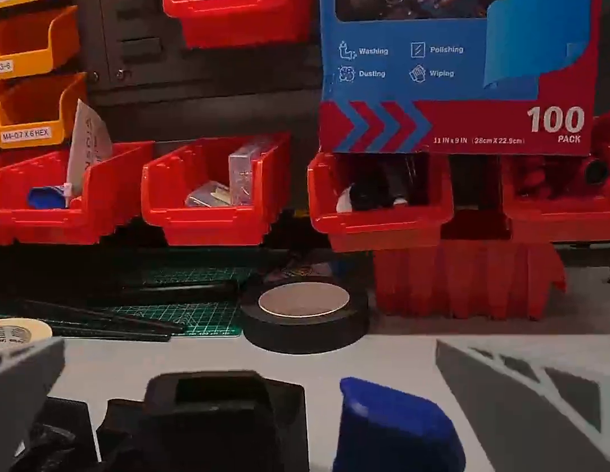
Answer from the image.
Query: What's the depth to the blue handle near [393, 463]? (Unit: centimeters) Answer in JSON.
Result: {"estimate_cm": 11.9}
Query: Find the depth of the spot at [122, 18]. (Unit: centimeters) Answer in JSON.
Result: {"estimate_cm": 58.5}
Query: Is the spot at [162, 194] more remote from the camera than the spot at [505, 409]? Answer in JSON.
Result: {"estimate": true}
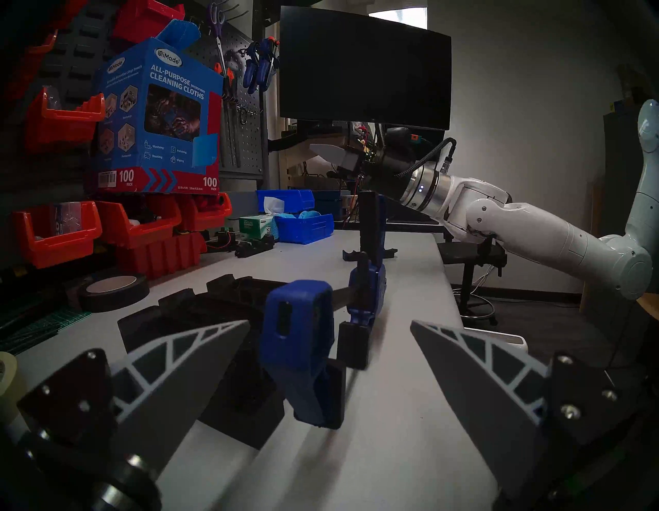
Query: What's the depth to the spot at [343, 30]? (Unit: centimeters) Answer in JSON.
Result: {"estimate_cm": 68.3}
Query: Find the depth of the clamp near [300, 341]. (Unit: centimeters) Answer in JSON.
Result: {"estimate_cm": 9.3}
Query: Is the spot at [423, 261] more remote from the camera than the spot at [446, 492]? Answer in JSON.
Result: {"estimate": true}
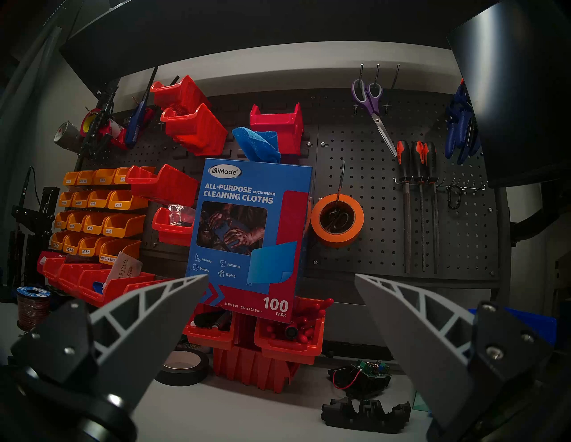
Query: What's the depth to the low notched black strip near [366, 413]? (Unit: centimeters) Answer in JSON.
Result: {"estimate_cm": 25.8}
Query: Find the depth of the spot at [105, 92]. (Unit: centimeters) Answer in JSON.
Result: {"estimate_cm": 79.7}
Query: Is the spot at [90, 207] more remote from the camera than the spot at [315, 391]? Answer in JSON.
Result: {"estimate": true}
